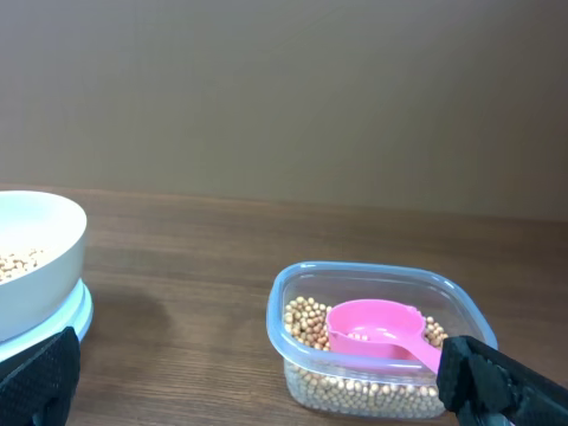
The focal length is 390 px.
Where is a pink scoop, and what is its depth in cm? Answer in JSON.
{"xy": [376, 327], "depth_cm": 32.2}
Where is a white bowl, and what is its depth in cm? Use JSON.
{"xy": [11, 219], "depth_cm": 36.7}
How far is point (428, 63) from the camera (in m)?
0.54
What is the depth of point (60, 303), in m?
0.30
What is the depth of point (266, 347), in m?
0.34
